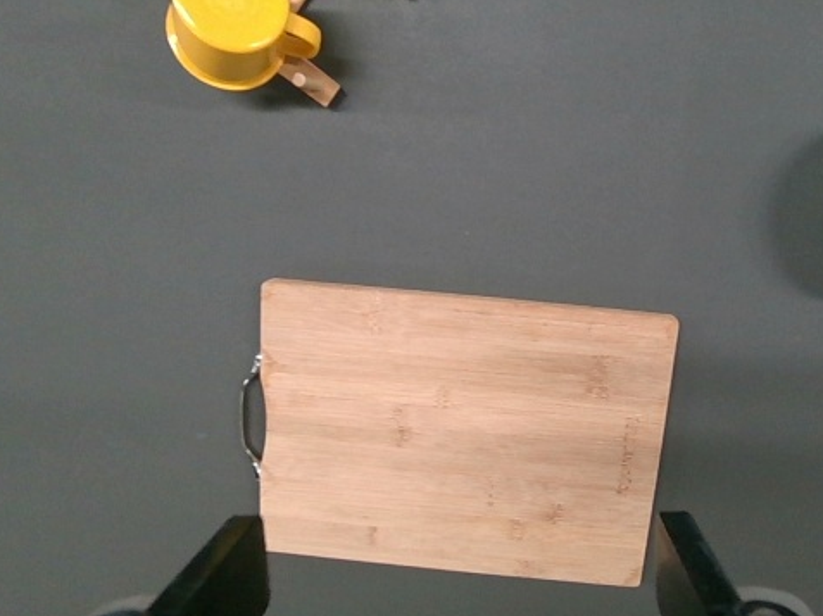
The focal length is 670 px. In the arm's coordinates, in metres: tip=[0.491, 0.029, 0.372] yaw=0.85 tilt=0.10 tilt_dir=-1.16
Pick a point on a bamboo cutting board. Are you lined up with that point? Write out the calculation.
Bamboo cutting board: pixel (452, 433)
Where the gripper would land: (512, 300)
Offset right in the picture ≈ -0.051 m
Offset up in the picture ≈ -0.110 m
Picture right, in the arm's axes = (cos(yaw), sin(yaw)) = (cos(0.85), sin(0.85)) = (0.660, 0.751)
Picture up, in the arm's axes = (-sin(yaw), cos(yaw)) = (-0.751, 0.660)
Move = offset right * picture right + offset up * picture up = -0.051 * (0.660, 0.751) + (-0.110) * (-0.751, 0.660) = (0.049, -0.111) m
Goal = tip + move = (0.491, 0.029) + (0.049, -0.111) = (0.540, -0.082) m
Distance to move = sqrt(0.049^2 + (-0.111)^2) = 0.121 m
Lined up (within 0.02 m)? 0.121 >= 0.02, so no
